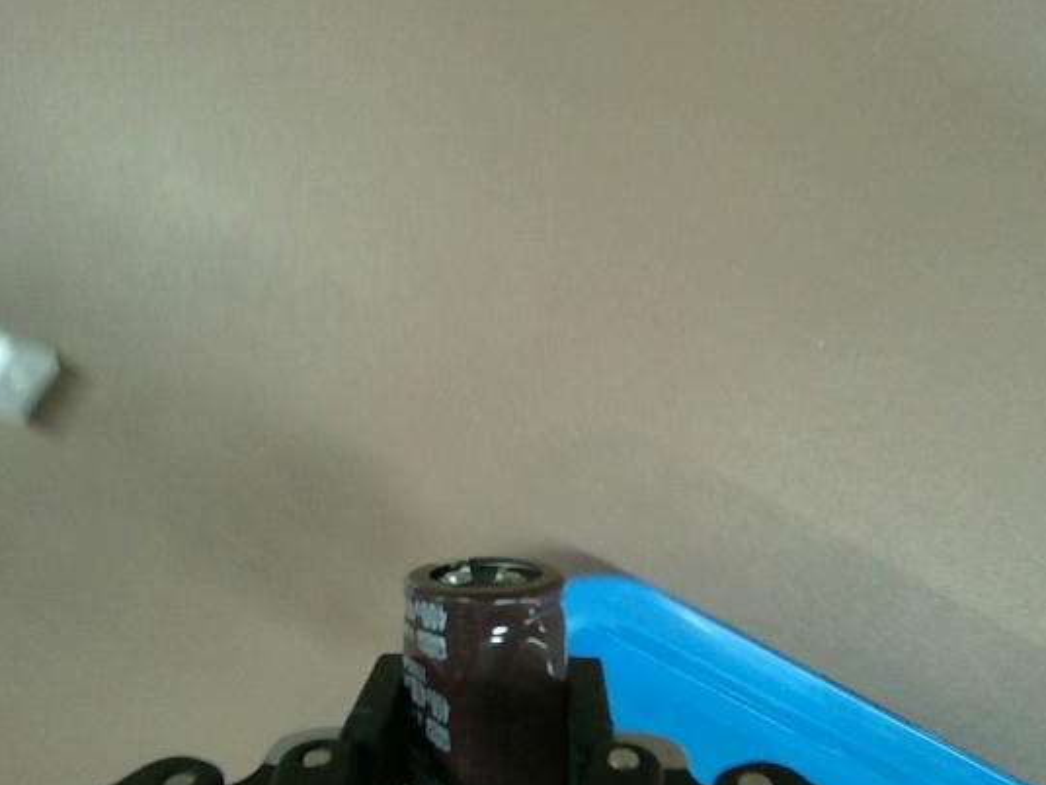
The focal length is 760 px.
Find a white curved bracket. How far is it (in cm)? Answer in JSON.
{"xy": [10, 371], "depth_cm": 23.7}
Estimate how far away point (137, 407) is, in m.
0.258
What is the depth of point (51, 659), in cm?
25.9
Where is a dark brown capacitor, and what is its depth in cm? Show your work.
Position in the image: (482, 625)
Opposite edges: (416, 729), (566, 729)
Apparent size = 566 - 416 = 150 px
True size ≈ 2.6 cm
Depth = focal length * true size / apparent size = 760 * 2.6 / 150 = 13.2 cm
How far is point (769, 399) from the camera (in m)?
0.263
